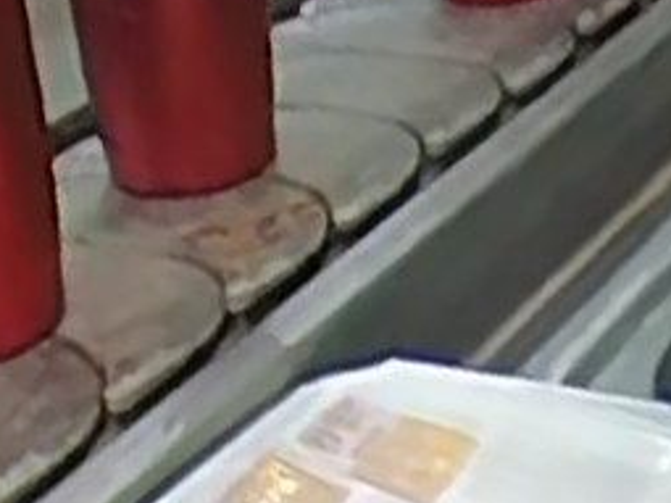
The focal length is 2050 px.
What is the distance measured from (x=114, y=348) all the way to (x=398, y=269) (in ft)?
0.413

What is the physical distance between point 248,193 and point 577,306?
162mm

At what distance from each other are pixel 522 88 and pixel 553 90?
19mm

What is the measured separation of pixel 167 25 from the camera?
2.929 feet

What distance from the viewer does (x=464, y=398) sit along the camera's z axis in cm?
70.7

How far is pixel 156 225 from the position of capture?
0.897m

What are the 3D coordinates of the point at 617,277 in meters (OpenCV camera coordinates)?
(0.116, 0.011, 0.841)

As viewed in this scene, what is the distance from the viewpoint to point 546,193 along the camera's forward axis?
0.888 metres

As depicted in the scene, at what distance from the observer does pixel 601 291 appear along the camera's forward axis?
834 millimetres

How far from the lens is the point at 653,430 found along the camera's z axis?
669 mm

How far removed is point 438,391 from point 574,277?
0.159 m

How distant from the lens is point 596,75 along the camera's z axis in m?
1.001

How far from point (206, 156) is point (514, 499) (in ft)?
1.039

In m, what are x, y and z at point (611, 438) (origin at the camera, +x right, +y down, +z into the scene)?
(0.090, 0.061, 0.671)

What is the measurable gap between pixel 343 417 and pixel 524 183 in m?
0.180

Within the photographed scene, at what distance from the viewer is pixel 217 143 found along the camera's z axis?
36.27 inches

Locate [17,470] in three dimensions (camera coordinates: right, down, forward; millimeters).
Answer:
(-106, 73, 683)

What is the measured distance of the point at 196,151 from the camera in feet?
3.039
